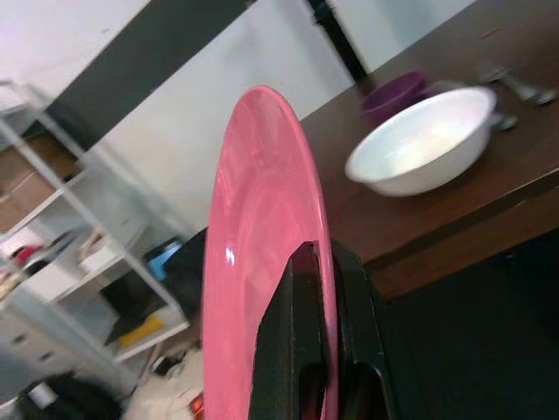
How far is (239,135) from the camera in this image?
0.184 meters

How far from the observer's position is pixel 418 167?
302 millimetres

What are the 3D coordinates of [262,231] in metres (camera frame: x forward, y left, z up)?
(0.185, 0.009, -0.013)

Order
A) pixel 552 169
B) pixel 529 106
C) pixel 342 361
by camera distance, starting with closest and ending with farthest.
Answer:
pixel 342 361 → pixel 552 169 → pixel 529 106

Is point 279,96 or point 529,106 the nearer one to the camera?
point 279,96

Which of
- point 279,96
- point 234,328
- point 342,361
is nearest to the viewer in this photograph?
point 342,361

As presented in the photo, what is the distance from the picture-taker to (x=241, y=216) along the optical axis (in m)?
0.209

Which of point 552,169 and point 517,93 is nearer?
point 552,169

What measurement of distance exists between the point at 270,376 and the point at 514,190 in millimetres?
285

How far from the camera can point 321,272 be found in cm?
7.8

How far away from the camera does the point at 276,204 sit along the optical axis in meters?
0.170

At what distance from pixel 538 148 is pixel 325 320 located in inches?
12.25

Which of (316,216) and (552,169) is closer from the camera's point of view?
(316,216)

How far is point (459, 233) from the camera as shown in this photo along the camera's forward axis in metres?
0.298

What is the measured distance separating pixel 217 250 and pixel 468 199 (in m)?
0.218

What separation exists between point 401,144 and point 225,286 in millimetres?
284

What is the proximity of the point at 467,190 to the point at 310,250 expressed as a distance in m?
0.268

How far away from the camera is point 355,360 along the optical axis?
63mm

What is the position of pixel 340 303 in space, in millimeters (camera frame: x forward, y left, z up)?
(75, -13, -21)

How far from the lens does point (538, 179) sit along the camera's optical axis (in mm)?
267

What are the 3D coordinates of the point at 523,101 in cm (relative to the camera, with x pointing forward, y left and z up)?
(35.5, -24.8, 10.6)

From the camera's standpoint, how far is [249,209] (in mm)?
200

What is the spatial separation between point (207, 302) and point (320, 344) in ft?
0.545
